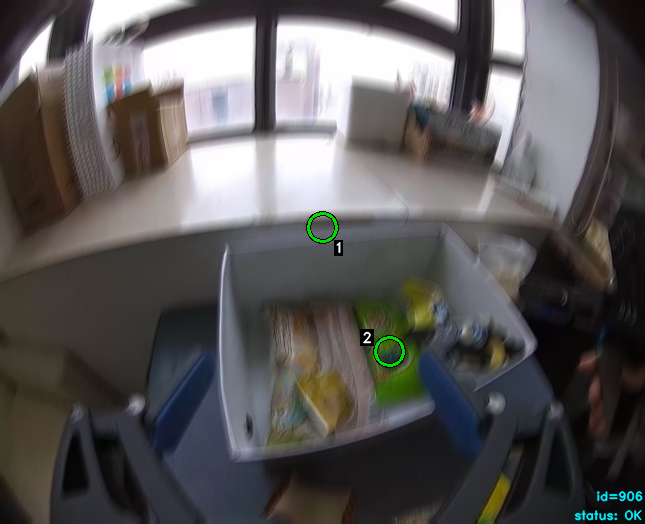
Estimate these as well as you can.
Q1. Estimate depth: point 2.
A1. That's 0.277 m.

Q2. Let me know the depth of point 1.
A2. It's 0.302 m away.

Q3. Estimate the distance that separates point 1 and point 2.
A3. My estimate is 0.172 m.

